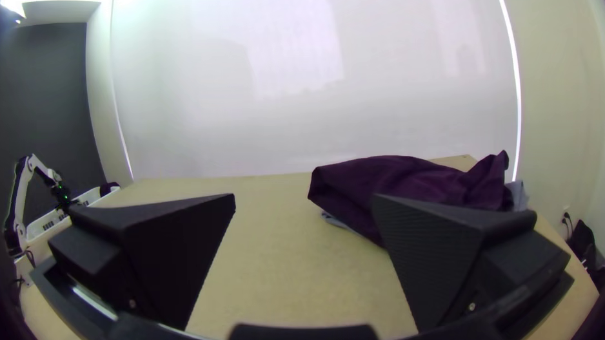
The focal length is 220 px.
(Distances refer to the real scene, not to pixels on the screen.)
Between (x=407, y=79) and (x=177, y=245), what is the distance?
2.159 ft

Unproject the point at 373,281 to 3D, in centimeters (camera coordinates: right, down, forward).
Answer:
(7.9, 12.9, 22.1)

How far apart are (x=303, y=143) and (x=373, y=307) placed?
562mm

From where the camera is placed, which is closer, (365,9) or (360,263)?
(360,263)

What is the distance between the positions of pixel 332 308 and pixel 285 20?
719 millimetres

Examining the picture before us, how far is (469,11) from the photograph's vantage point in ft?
1.32

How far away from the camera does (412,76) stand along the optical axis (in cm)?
54.0

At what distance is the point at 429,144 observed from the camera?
23.23 inches

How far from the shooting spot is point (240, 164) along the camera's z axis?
78.7cm

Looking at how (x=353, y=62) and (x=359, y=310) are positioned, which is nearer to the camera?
(x=359, y=310)

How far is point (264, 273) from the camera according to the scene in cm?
26.5

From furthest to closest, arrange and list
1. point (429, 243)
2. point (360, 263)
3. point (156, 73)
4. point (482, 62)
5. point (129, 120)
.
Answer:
point (129, 120)
point (156, 73)
point (482, 62)
point (360, 263)
point (429, 243)

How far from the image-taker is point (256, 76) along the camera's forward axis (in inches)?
26.01

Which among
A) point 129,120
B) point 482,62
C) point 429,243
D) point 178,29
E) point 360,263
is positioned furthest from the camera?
point 129,120

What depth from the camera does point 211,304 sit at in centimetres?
21.6

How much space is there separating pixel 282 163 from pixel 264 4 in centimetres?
54.2

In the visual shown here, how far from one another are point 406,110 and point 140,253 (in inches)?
26.18

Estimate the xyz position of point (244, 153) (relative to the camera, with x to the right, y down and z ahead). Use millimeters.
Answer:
(-207, -56, 768)

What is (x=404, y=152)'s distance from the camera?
24.42 inches

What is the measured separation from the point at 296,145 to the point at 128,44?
1.08 m

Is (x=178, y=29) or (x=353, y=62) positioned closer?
(x=353, y=62)

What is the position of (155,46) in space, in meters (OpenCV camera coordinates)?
(-0.672, -0.532, 0.721)

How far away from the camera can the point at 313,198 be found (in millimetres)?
368
